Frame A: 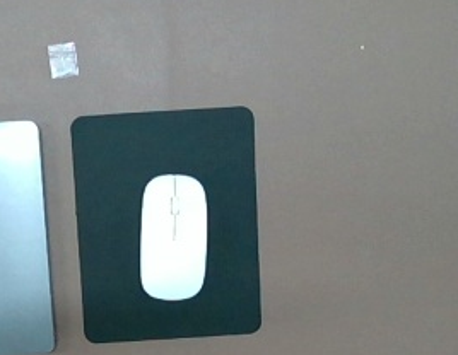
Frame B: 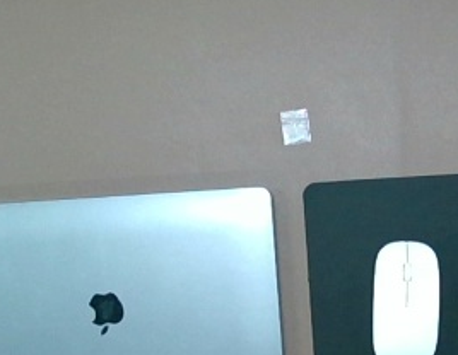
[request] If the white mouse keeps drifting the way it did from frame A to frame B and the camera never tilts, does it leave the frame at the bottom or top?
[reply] Bottom.
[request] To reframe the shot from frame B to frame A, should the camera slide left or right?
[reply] Right.
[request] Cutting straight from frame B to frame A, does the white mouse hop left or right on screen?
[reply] Left.
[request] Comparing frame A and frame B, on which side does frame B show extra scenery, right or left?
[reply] Left.
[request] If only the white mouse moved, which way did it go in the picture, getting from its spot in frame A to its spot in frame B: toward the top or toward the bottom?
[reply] Toward the bottom.
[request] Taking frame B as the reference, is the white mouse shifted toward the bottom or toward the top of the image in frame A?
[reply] Toward the top.
